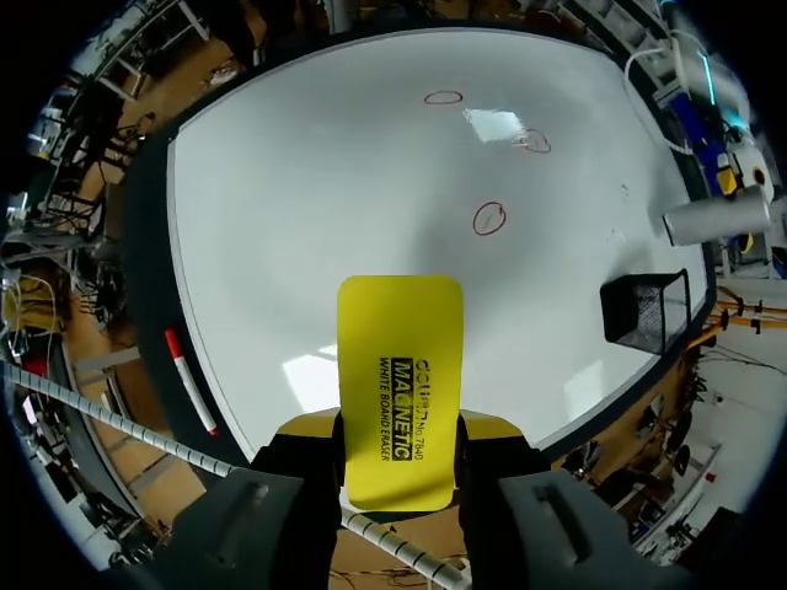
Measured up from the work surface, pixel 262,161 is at 0.0cm.
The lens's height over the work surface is 23.4cm.
